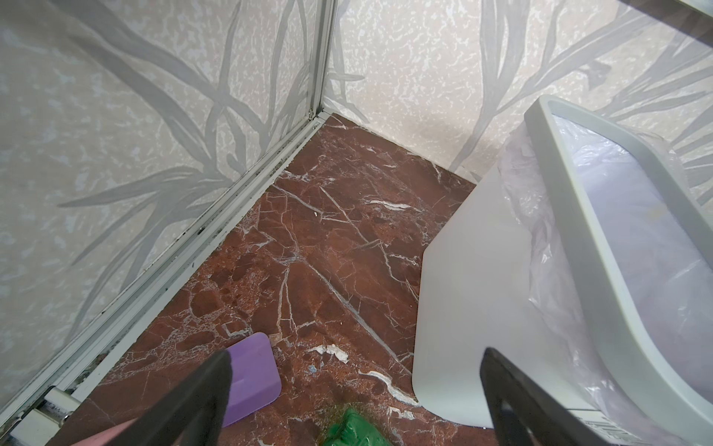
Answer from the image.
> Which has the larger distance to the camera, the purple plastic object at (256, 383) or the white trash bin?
the purple plastic object
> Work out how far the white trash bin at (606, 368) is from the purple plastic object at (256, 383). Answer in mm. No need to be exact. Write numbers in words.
three hundred four millimetres
